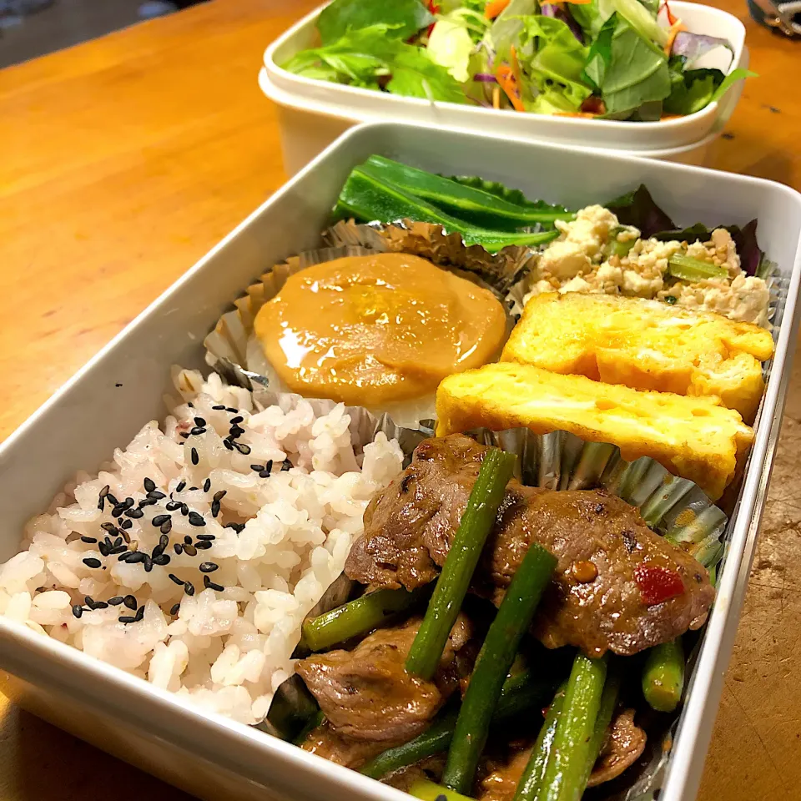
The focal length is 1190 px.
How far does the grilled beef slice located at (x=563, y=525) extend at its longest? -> Approximately 60 millimeters.
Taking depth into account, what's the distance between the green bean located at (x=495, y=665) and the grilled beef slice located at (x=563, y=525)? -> Approximately 28 millimeters.
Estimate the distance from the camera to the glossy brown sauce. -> Approximately 278 millimeters.
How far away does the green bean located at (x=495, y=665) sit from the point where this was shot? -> Approximately 188 millimeters.
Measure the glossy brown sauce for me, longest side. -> Approximately 58 millimeters.
